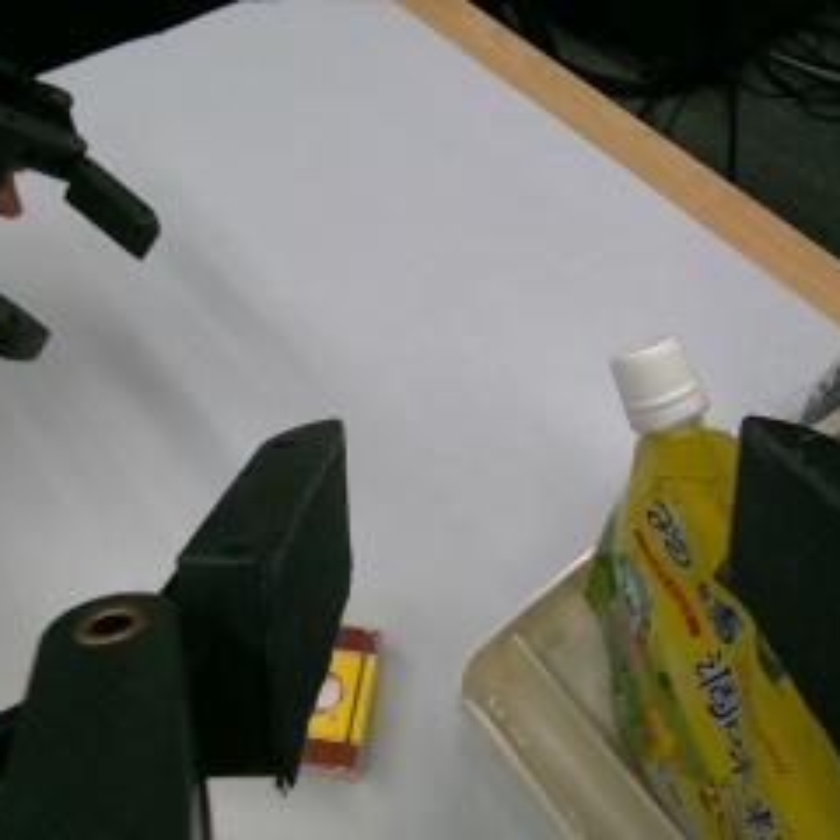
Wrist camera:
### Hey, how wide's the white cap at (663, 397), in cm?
About 1.9 cm.

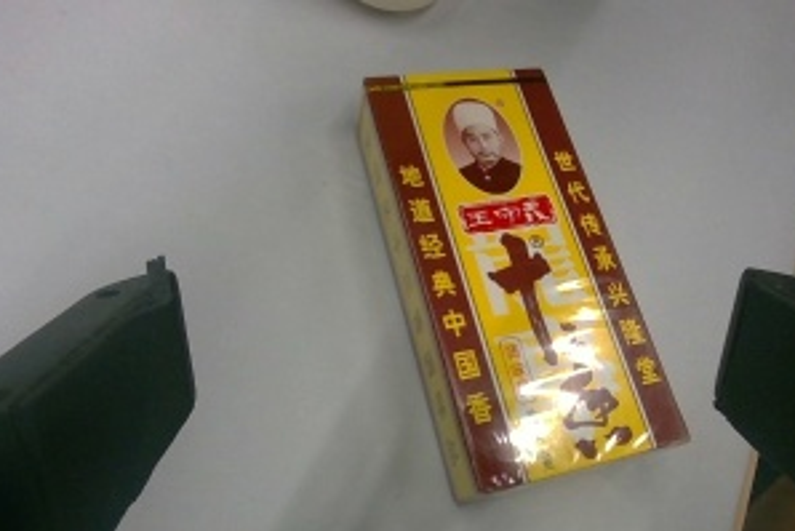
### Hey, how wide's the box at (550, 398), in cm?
About 6.1 cm.

